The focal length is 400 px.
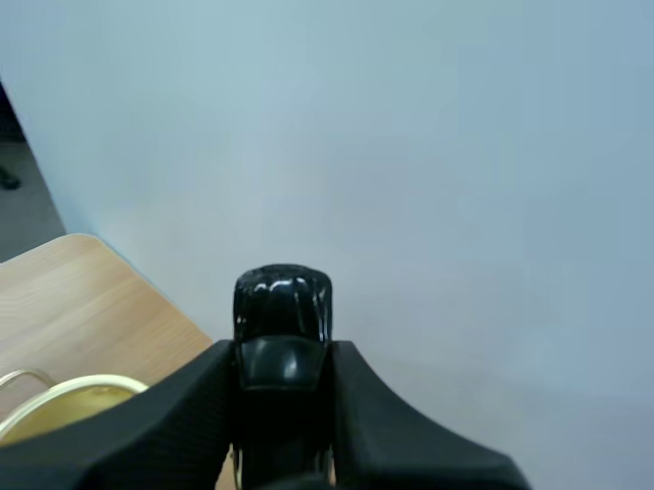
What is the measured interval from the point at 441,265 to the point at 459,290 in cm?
1.8

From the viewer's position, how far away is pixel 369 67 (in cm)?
19.6

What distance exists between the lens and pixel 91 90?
0.388 m

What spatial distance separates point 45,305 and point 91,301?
0.183 ft

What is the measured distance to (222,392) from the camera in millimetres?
99

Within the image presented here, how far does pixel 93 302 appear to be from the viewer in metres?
0.542

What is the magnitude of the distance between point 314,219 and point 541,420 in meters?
0.195

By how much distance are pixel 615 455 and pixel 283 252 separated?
9.95 inches

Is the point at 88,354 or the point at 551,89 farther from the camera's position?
the point at 88,354

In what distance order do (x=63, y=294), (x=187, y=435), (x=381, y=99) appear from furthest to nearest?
(x=63, y=294)
(x=381, y=99)
(x=187, y=435)

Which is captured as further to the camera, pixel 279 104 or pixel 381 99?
pixel 279 104

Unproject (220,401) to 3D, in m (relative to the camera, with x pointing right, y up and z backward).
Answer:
(-0.027, -0.038, -0.097)

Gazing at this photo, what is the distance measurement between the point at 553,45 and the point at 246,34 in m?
0.165

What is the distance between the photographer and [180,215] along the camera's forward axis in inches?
16.04

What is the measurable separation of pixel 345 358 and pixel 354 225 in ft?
0.537

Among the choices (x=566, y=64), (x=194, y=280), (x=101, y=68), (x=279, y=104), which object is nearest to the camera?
(x=566, y=64)

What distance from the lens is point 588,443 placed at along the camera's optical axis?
0.762 ft

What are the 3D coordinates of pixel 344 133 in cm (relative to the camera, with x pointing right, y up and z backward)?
(0.9, 6.6, -22.6)

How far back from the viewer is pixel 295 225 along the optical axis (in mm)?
297

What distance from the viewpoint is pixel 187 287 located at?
0.496 metres

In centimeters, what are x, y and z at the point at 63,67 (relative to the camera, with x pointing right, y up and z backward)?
(-27.2, 18.6, -40.1)

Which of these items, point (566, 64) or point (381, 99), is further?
point (381, 99)

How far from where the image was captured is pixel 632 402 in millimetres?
202
